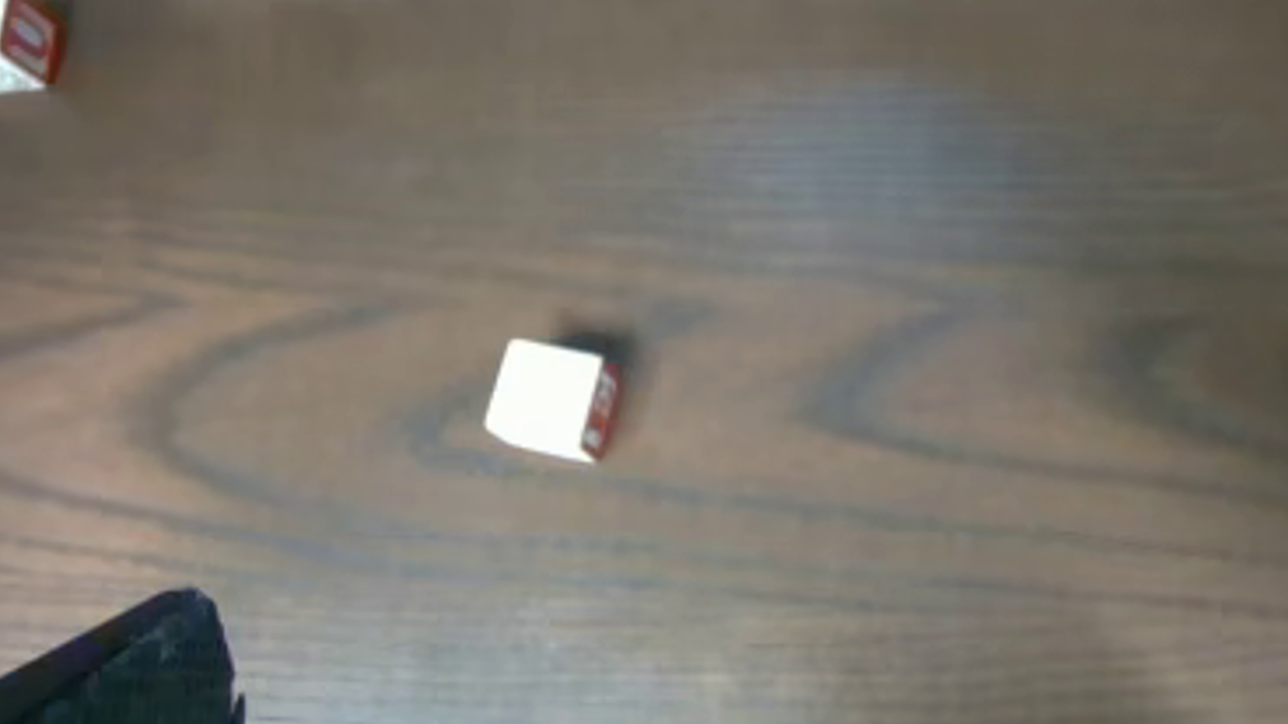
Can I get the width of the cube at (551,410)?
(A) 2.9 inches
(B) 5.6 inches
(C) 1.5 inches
(C)
